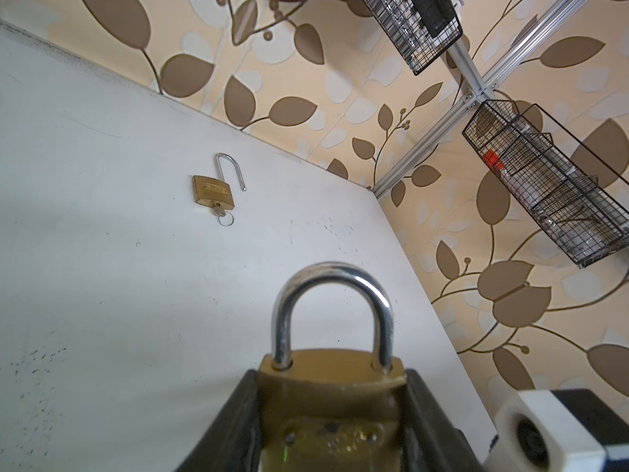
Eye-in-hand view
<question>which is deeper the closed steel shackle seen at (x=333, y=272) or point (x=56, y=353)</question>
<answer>point (x=56, y=353)</answer>
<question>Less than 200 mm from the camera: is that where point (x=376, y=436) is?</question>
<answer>yes</answer>
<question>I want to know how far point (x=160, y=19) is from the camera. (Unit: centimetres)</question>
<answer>44.3 cm</answer>
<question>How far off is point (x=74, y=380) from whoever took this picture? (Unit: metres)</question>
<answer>0.224 m</answer>
